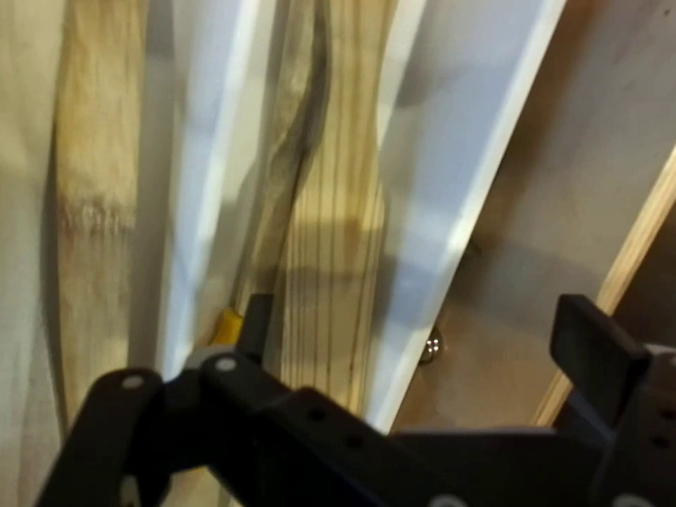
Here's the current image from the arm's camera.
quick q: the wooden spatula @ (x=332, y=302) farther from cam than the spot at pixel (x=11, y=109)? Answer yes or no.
Yes.
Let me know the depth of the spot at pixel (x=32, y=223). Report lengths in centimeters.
It's 14.7 centimeters away.
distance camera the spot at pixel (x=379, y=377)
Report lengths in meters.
0.225 meters from the camera.
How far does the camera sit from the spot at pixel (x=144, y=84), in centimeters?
Looks like 15.6 centimeters.
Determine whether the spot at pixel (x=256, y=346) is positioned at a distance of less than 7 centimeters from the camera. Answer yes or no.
No.
